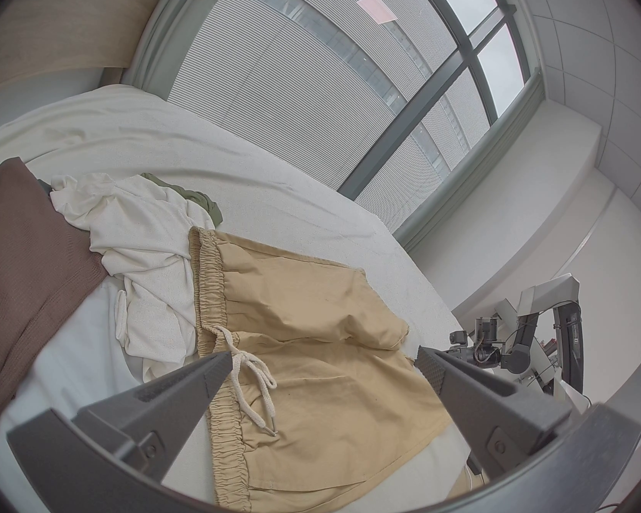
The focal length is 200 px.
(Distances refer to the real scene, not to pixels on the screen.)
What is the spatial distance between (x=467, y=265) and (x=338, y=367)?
195.7cm

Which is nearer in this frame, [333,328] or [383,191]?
[333,328]

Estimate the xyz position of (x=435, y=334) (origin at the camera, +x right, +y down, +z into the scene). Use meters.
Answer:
(0.407, 0.278, 0.615)

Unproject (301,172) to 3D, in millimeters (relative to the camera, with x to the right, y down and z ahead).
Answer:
(-111, -487, 1098)

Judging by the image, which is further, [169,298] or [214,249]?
[214,249]

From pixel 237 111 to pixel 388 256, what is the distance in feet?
3.74

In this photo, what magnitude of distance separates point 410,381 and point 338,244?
1.442 ft

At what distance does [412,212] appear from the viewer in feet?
5.91

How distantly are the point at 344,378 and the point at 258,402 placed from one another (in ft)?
0.44

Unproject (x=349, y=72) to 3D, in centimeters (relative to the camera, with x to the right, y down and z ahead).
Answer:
(17.6, -112.7, 93.1)

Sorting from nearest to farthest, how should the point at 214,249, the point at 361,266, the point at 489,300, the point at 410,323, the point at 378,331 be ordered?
the point at 214,249 → the point at 378,331 → the point at 410,323 → the point at 361,266 → the point at 489,300

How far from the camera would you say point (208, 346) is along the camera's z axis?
185 millimetres

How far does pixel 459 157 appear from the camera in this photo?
1491 millimetres

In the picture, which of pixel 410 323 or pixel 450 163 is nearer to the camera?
pixel 410 323

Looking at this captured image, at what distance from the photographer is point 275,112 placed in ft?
3.24

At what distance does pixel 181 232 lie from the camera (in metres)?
0.23

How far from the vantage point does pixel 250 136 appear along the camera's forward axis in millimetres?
1030

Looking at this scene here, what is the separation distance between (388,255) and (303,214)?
0.52 meters

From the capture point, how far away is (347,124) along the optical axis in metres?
1.18

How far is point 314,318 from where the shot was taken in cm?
27.2

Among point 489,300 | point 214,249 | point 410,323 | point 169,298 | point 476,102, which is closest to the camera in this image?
point 169,298

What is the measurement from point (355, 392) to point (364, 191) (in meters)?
1.47

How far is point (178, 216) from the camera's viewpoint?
0.780ft
